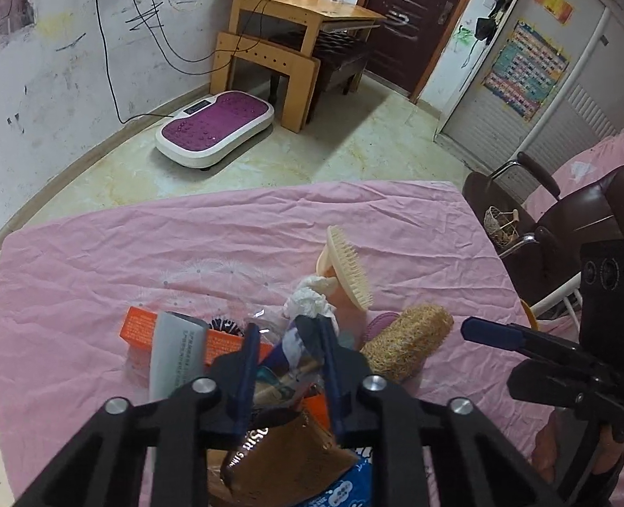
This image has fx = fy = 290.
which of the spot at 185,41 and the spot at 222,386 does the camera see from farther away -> the spot at 185,41
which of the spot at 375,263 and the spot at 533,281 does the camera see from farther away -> the spot at 533,281
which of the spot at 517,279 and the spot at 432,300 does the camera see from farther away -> the spot at 517,279
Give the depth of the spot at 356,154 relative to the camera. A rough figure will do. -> approx. 1637 millimetres
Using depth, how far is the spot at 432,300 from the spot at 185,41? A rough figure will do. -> approx. 1617 millimetres
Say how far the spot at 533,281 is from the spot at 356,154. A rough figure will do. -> approx. 1186 millimetres
